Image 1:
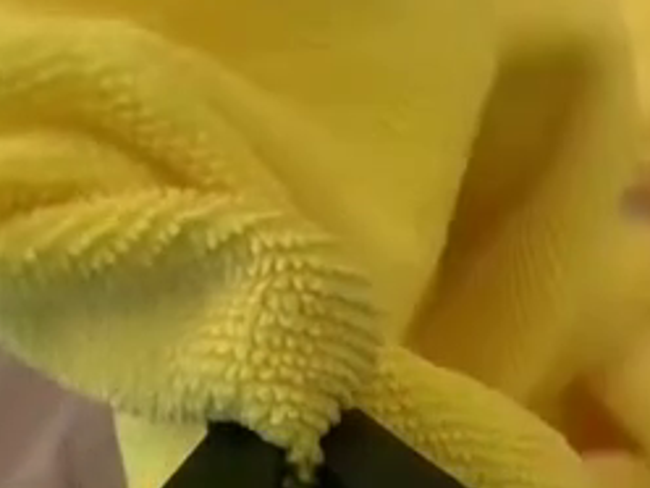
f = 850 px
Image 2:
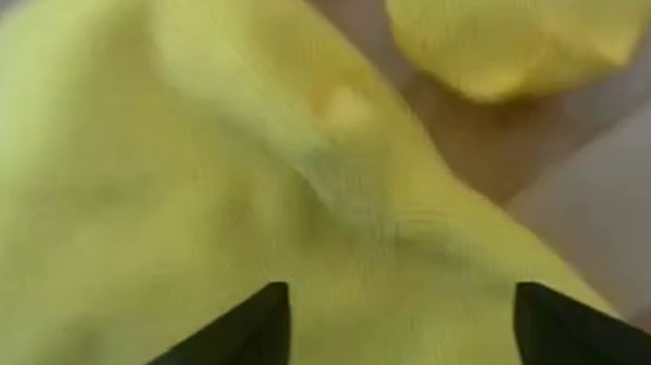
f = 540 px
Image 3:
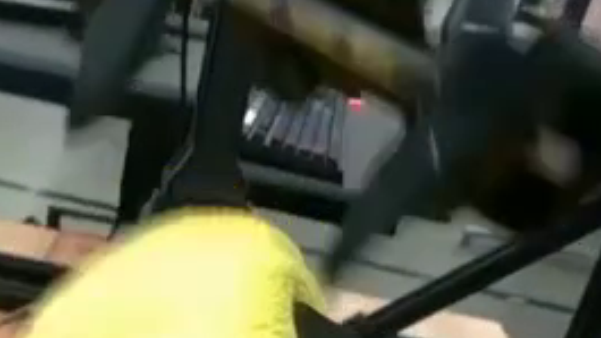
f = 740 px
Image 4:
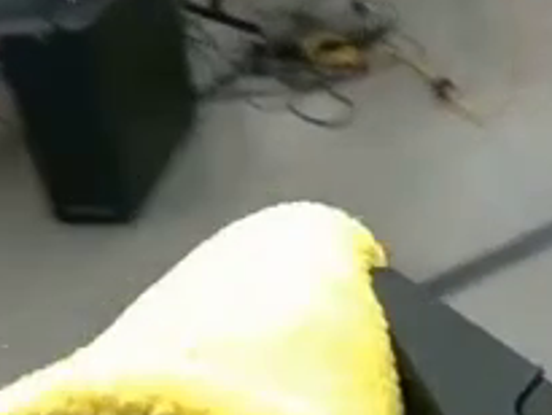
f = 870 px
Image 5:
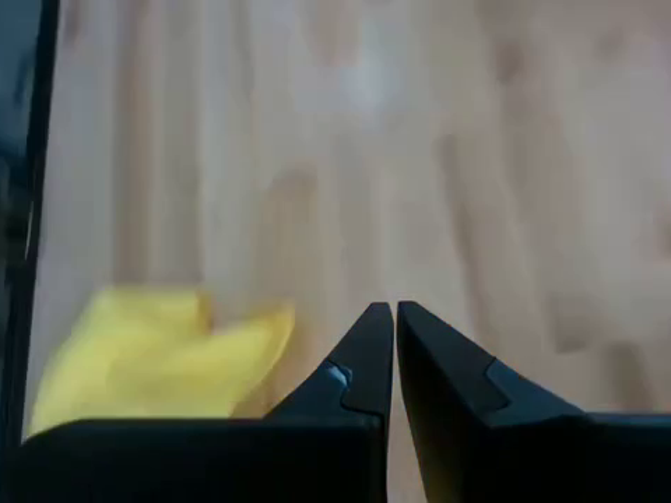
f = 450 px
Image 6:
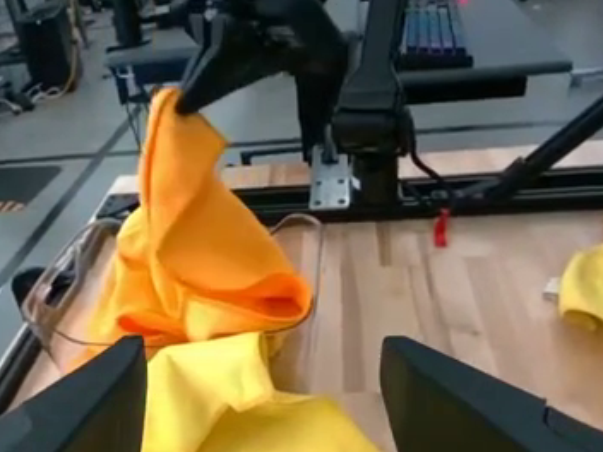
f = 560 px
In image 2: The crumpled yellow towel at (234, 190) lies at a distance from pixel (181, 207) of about 1.3 cm.
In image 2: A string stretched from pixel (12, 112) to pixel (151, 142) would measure 3.3 cm.
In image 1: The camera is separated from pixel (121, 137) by 10.2 cm.
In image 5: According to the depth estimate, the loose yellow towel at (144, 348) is 29.6 cm from the camera.
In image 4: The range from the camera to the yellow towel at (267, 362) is 7.0 cm.
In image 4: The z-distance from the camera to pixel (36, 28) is 205.2 cm.
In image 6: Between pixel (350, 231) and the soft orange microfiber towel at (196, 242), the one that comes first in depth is the soft orange microfiber towel at (196, 242).
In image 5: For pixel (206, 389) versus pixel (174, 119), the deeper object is pixel (174, 119).
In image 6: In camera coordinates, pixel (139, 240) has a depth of 49.1 cm.
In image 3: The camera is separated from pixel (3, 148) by 318.8 cm.
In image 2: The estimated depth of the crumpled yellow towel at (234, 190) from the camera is 12.4 cm.
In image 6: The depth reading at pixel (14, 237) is 242.0 cm.
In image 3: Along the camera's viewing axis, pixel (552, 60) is 19.7 cm out.
